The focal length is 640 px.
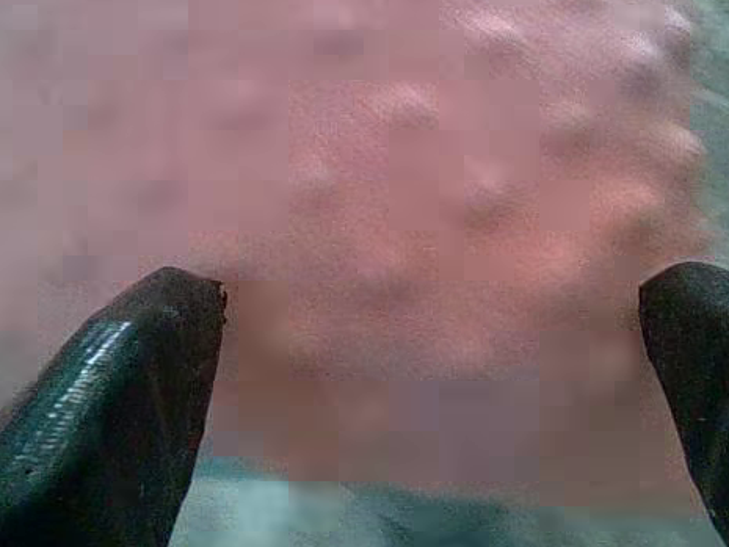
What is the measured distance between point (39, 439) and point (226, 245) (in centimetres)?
4.8

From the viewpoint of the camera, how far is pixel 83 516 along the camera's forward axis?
0.063 meters

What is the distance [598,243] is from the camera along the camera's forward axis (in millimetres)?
100

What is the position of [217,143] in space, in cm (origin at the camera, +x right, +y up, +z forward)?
(-2.5, 2.2, 10.8)

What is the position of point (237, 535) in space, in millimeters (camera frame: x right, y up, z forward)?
(-89, -186, 466)

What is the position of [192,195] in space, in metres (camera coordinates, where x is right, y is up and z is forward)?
(-0.028, 0.013, 0.107)

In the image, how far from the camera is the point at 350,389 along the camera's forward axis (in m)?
0.103

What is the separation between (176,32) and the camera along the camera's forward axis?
0.114 m

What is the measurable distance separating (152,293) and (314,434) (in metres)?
0.037

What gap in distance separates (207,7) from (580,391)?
9.2cm

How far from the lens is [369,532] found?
449 millimetres

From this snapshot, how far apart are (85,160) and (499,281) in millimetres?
74

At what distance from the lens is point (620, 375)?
100 millimetres

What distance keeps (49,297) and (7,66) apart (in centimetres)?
4.5

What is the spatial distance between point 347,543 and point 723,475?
40.9cm

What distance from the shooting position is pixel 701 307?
82 mm

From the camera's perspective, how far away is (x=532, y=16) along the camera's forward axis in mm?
106

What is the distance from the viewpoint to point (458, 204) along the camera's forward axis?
102 mm
